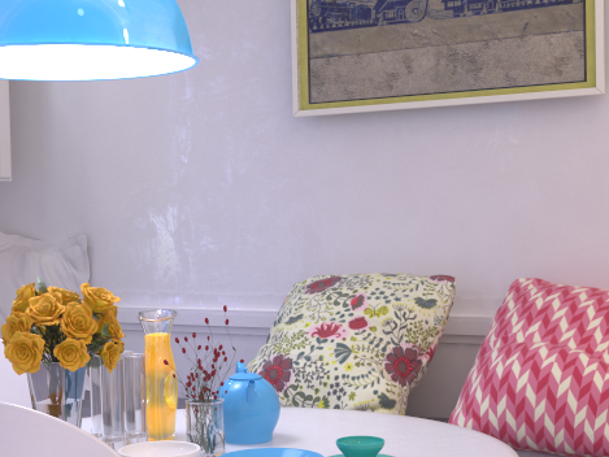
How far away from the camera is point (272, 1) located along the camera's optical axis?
374 centimetres

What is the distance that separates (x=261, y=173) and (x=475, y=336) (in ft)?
2.94

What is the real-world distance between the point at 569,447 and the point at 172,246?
65.9 inches

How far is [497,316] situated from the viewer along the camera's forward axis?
314cm

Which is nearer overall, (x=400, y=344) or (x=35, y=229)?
(x=400, y=344)

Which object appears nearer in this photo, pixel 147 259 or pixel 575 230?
pixel 575 230

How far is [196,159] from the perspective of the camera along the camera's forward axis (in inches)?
154

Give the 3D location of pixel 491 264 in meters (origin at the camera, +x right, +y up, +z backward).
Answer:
(0.55, -0.11, -3.40)

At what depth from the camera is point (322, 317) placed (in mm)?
3267

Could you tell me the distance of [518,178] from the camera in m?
3.35

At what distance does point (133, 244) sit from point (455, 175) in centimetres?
123

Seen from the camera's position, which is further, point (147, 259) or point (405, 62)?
point (147, 259)

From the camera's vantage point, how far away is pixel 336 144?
11.9 feet

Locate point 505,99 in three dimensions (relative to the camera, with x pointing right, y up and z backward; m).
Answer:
(0.57, 0.37, -3.29)

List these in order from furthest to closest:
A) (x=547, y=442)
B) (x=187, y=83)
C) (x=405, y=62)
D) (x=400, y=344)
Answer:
(x=187, y=83), (x=405, y=62), (x=400, y=344), (x=547, y=442)

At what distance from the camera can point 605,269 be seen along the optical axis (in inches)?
127

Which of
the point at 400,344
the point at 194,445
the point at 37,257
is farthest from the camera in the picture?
the point at 37,257

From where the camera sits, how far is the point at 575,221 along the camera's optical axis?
327 centimetres

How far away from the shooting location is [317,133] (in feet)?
12.0

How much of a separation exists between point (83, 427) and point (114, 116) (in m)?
1.78

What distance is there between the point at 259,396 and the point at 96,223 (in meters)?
1.98

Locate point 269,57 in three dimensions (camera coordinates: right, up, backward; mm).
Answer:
(-115, 554, -3753)

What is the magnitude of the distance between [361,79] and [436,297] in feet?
2.40
